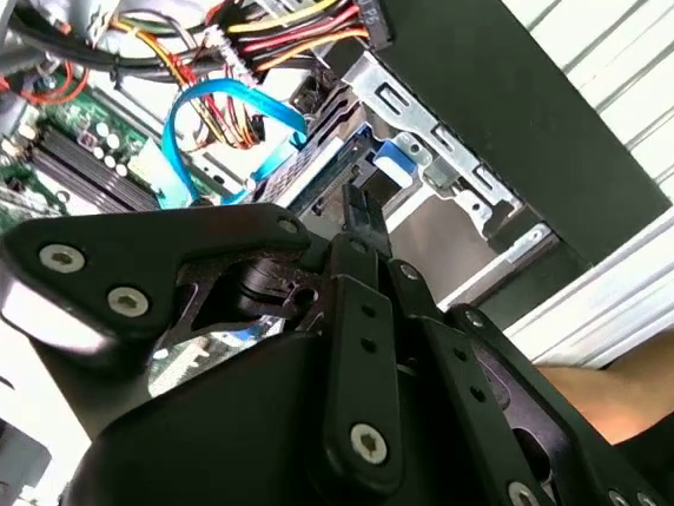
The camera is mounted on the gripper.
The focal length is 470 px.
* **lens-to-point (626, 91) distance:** 32.6 centimeters.
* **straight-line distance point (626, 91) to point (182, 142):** 31.2 centimeters.
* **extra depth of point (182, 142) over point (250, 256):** 22.2 centimeters.
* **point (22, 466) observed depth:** 34.3 centimeters.
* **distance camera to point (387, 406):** 7.4 centimeters.
